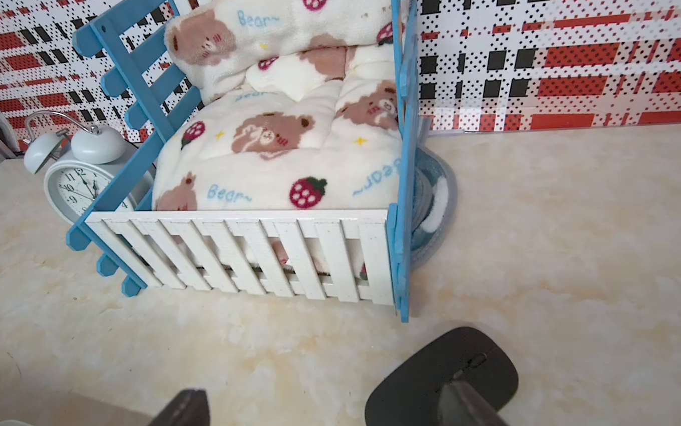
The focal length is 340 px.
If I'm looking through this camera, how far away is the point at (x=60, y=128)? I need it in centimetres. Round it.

64 centimetres

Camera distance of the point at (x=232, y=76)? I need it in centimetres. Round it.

43 centimetres

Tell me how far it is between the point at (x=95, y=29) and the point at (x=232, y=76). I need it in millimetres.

155 millimetres

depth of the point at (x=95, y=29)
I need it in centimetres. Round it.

30 centimetres

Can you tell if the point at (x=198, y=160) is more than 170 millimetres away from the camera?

yes

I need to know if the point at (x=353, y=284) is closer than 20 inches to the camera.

yes

